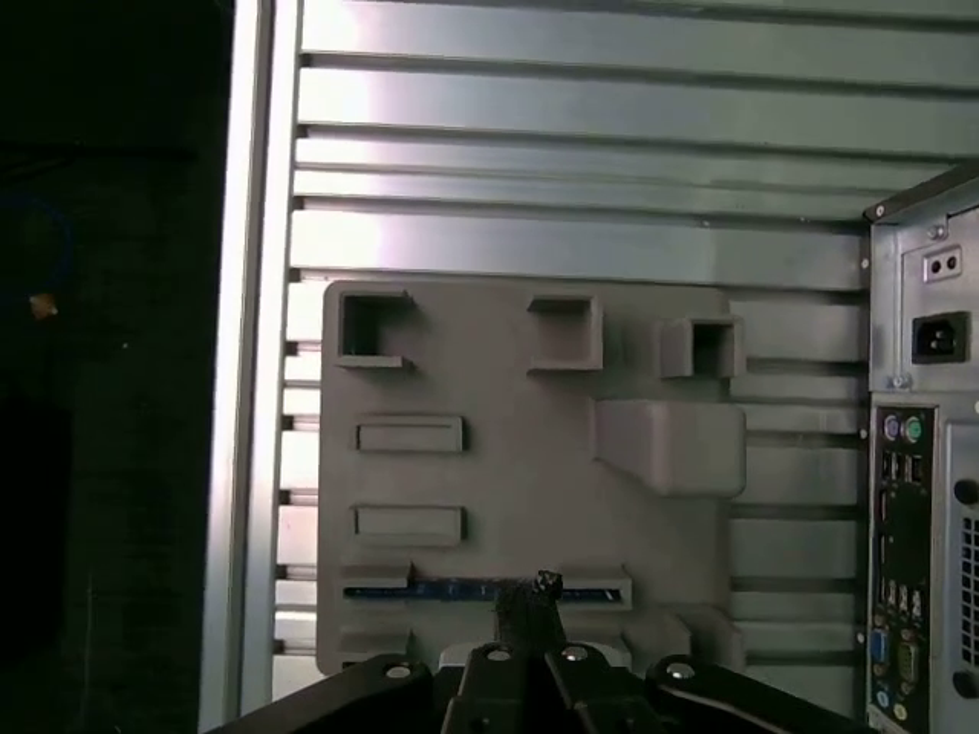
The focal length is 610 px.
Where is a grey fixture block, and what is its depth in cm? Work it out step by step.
Position in the image: (681, 450)
Edges: (670, 402), (670, 496)
Size in the image = 496 - 402 = 94 px
True size ≈ 2.8 cm
Depth = focal length × true size / size in the image = 610 × 2.8 / 94 = 18.2 cm
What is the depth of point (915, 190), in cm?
29.4
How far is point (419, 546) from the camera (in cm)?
31.7
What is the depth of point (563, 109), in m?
0.34
